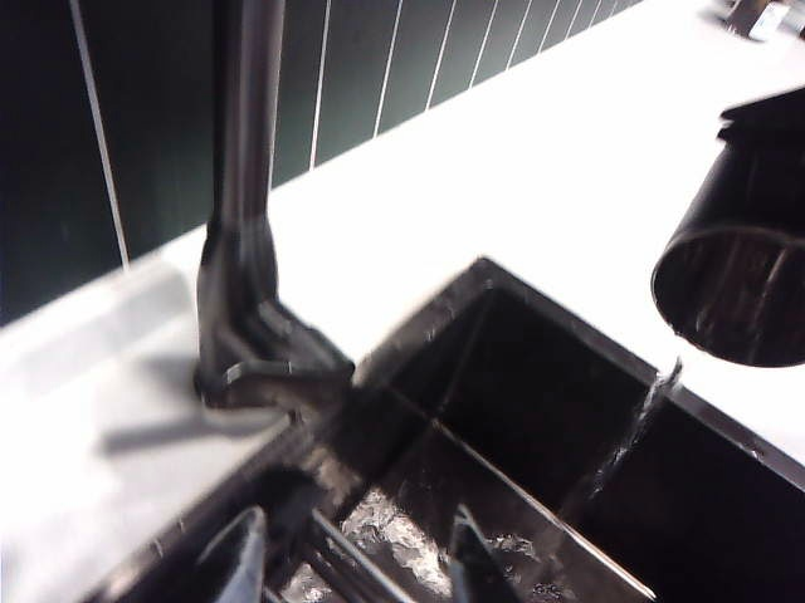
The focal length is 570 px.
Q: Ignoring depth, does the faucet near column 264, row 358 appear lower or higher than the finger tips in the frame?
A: higher
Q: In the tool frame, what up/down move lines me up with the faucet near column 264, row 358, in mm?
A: down 82
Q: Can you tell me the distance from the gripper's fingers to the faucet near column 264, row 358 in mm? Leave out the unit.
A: 200
